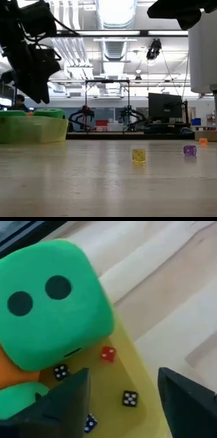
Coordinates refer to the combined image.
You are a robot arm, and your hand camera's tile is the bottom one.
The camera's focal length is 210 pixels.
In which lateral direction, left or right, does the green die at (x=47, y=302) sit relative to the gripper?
That's left.
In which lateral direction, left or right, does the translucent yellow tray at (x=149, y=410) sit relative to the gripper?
That's right.
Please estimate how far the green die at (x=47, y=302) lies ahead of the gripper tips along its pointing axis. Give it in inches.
The green die at (x=47, y=302): 1.7 in.
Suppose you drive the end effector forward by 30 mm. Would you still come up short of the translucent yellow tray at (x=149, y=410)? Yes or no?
yes
